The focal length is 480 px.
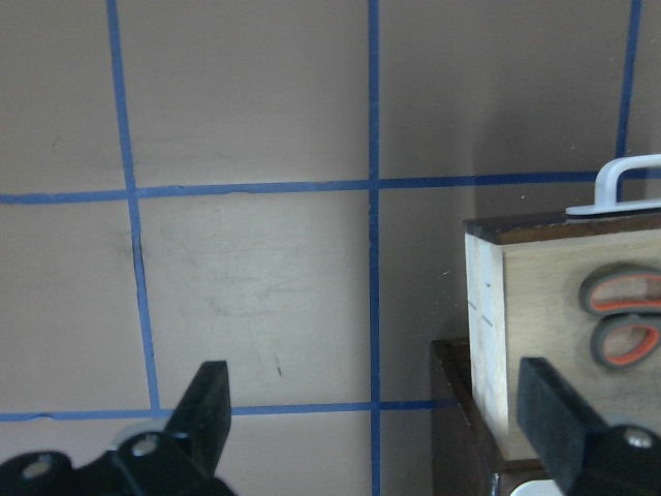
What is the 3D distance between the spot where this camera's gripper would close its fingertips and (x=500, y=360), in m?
0.197

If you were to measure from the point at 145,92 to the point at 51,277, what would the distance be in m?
0.215

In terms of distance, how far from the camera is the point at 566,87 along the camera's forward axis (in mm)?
457

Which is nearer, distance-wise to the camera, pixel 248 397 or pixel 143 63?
pixel 143 63

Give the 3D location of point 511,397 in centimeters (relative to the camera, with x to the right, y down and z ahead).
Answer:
(12.2, 10.6, 34.1)

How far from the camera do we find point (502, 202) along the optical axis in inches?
18.89

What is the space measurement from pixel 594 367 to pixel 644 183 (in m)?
0.211

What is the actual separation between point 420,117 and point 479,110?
0.185 ft

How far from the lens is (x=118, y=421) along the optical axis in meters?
0.531

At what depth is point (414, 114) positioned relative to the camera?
1.519ft

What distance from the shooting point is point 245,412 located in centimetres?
52.8

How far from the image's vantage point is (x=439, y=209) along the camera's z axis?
48.1cm

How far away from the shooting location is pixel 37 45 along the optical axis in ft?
1.481

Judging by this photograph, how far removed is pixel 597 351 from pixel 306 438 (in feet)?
1.033

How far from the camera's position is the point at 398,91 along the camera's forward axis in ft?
1.505

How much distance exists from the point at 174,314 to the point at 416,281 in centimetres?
25.5

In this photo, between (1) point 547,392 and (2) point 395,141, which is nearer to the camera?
(1) point 547,392

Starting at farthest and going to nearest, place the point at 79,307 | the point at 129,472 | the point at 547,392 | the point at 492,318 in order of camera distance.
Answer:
the point at 79,307 → the point at 492,318 → the point at 547,392 → the point at 129,472

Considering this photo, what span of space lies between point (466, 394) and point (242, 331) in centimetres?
23.7

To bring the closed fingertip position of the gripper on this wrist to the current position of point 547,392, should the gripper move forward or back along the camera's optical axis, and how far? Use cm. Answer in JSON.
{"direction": "back", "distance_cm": 3.8}

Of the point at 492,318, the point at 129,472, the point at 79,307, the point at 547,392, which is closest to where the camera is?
the point at 129,472

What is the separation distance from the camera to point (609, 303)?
369 millimetres

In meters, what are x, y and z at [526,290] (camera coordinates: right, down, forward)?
(0.143, 0.034, 0.370)

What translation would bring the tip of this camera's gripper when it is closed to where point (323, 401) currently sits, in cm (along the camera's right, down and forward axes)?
(-2.8, 12.9, 36.6)

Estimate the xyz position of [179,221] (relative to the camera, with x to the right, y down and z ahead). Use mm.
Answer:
(-160, -25, 485)

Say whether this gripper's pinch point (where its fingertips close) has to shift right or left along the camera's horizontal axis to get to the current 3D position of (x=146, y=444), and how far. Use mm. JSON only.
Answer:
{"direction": "left", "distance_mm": 51}

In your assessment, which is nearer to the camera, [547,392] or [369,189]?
[547,392]
